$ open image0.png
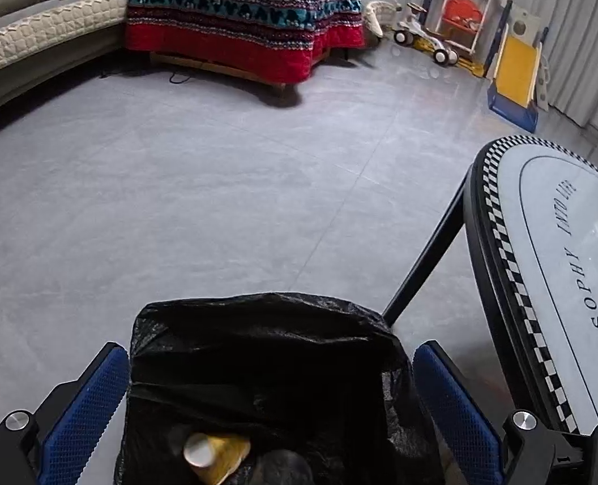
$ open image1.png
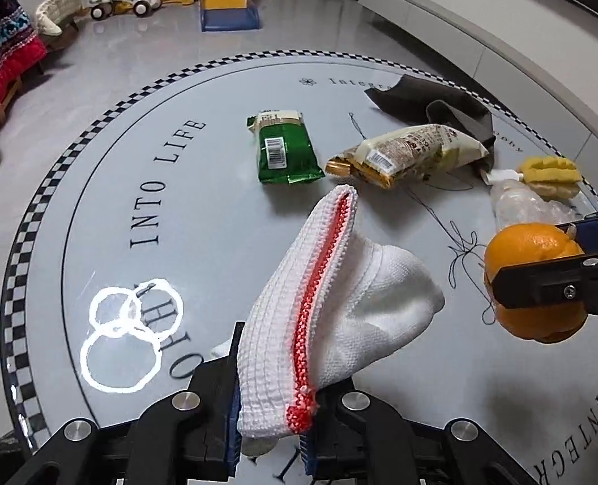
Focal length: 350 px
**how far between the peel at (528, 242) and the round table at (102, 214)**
Estimated: 0.305 metres.

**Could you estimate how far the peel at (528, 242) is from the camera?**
Around 0.133 metres.

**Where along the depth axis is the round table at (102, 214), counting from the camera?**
Approximately 0.267 metres.

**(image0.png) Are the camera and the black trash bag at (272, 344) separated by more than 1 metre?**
No.

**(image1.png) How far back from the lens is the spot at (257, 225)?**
It's about 0.282 metres away.

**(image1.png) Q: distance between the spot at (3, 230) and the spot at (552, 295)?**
They're about 1.103 metres apart.

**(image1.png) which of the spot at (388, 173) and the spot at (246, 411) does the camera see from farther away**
I think the spot at (388, 173).

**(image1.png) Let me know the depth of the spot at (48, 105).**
1.141 metres, roughly.

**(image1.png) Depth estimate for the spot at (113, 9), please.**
Its depth is about 2.060 metres.

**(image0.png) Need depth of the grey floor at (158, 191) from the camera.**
Maybe 0.848 metres.

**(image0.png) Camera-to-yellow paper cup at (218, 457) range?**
It's about 0.404 metres away.

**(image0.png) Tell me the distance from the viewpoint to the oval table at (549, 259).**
Estimated at 0.282 metres.

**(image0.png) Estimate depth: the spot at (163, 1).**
Looks like 1.131 metres.

